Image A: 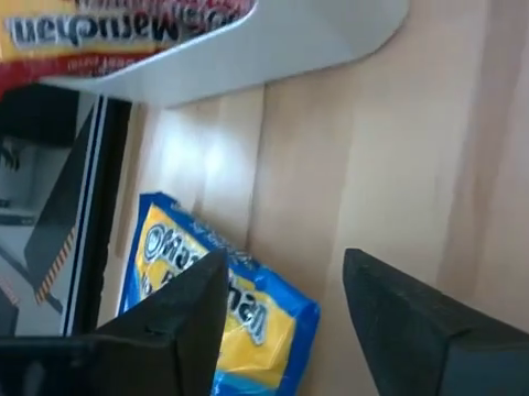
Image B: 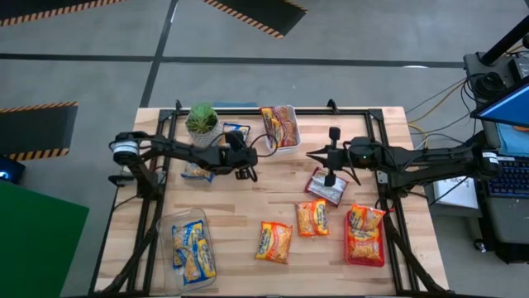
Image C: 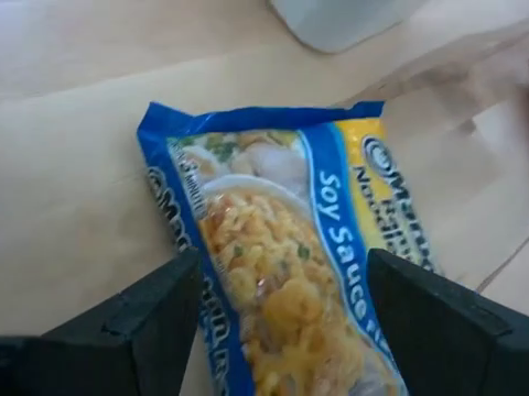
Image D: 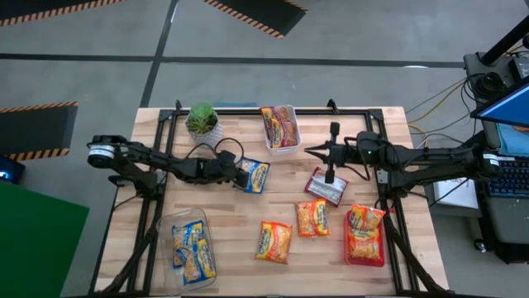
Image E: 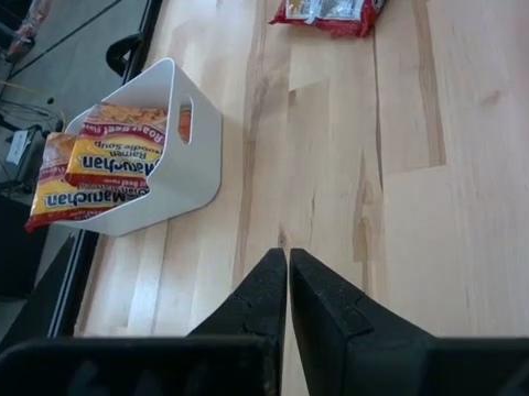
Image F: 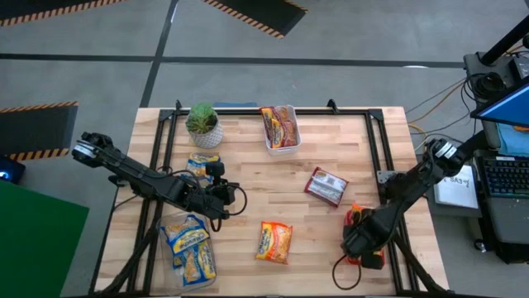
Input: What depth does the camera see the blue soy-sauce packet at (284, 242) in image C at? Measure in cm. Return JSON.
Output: {"value_cm": 11.6}
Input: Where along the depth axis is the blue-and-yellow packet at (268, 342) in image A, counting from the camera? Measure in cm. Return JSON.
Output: {"value_cm": 12.8}
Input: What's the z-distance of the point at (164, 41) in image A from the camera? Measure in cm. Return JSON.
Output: {"value_cm": 17.6}
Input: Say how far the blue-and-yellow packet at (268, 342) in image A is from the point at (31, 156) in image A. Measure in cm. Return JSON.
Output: {"value_cm": 317.6}
